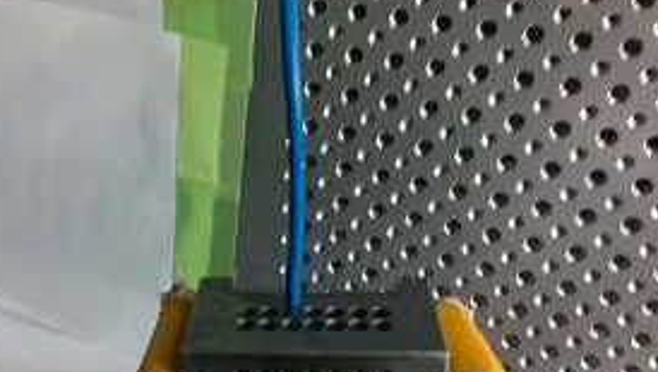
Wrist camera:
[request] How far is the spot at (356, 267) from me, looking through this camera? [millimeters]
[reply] The range from the camera to the spot at (356, 267) is 403 mm.
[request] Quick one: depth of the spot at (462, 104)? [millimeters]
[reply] The range from the camera to the spot at (462, 104) is 348 mm.
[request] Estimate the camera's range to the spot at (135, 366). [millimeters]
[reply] The distance from the camera to the spot at (135, 366) is 497 mm.
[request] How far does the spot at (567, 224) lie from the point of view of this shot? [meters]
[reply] Relative to the camera, the spot at (567, 224) sits at a depth of 0.355 m.
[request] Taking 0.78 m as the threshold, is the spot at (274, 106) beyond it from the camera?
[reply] no
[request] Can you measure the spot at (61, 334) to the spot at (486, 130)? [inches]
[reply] In the real scene, the spot at (61, 334) and the spot at (486, 130) are separated by 13.7 in, point to point.
